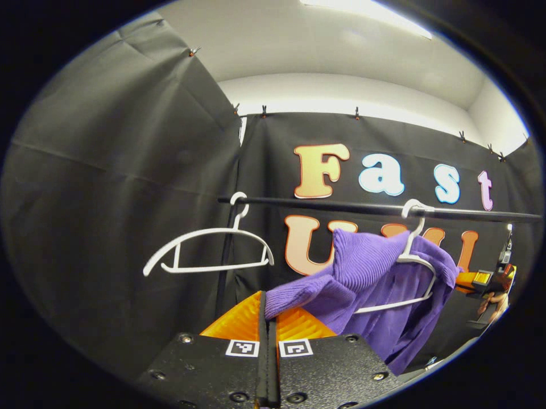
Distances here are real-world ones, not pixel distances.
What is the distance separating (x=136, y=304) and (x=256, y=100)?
7.630ft

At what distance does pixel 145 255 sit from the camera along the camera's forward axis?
382mm

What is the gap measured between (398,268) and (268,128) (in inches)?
39.86

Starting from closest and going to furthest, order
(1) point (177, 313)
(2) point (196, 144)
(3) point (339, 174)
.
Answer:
1. (1) point (177, 313)
2. (2) point (196, 144)
3. (3) point (339, 174)

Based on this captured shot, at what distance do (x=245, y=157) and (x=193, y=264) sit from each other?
2.226 feet

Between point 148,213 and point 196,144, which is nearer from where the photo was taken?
point 148,213

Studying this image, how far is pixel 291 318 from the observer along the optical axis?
95mm

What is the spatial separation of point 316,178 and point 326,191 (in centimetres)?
8.3

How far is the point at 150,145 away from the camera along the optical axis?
15.37 inches

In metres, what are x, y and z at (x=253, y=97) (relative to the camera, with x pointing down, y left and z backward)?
(-1.511, 0.229, -1.885)

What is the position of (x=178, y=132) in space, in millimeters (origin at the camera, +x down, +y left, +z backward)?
(-271, 311, -498)

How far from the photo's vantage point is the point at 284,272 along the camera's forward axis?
31.68 inches

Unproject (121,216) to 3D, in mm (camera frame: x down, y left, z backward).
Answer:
(29, 352, -314)

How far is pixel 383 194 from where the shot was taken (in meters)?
0.721

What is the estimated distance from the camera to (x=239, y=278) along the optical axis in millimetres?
837

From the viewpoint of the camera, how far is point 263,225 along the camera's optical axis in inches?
34.40

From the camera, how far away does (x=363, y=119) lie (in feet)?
2.722

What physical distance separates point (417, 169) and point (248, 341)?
999 mm

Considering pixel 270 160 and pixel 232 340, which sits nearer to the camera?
pixel 232 340

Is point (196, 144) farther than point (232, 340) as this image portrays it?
Yes

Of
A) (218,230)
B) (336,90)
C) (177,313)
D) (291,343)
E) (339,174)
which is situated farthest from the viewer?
(336,90)

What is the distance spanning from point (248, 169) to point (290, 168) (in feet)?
0.743

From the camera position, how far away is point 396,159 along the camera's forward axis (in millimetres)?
728
